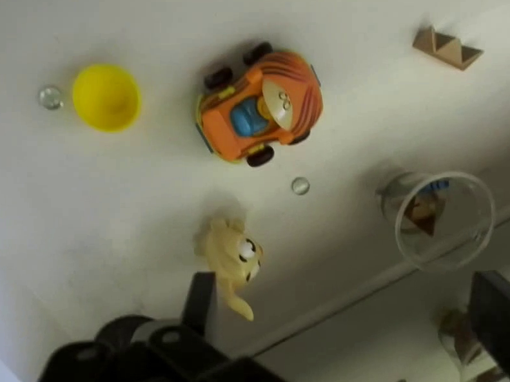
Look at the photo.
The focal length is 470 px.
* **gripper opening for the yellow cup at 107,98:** 6.2 cm
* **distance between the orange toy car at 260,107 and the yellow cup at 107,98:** 14.8 cm
